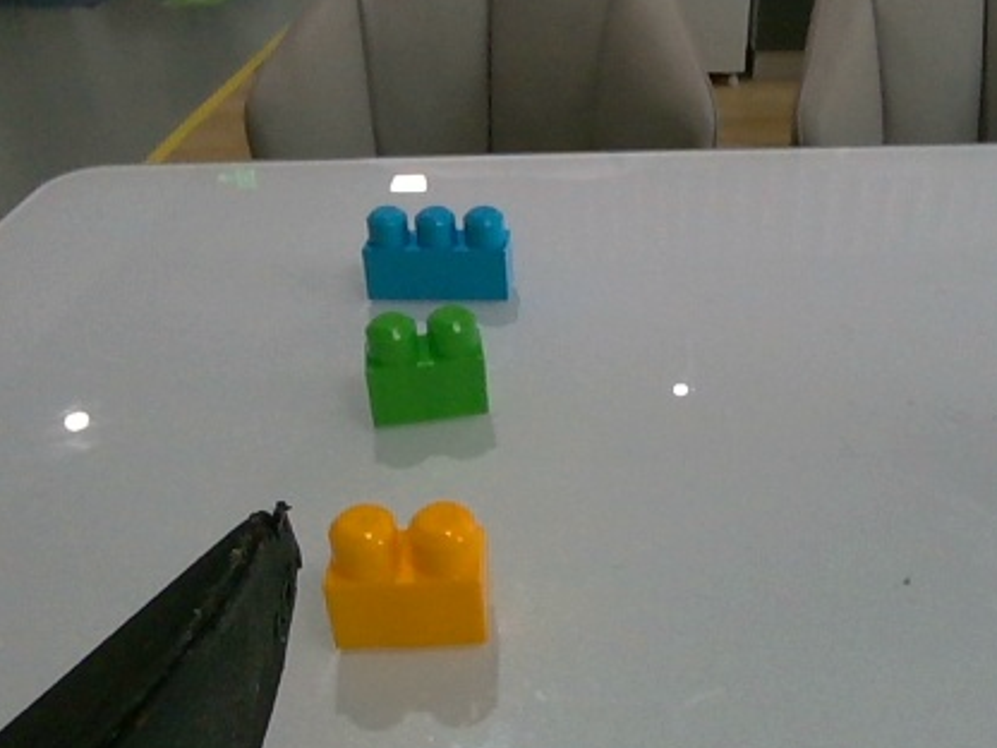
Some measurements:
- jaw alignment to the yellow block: Left by 7.3 cm, down by 21.6 cm
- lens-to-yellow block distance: 37.7 cm
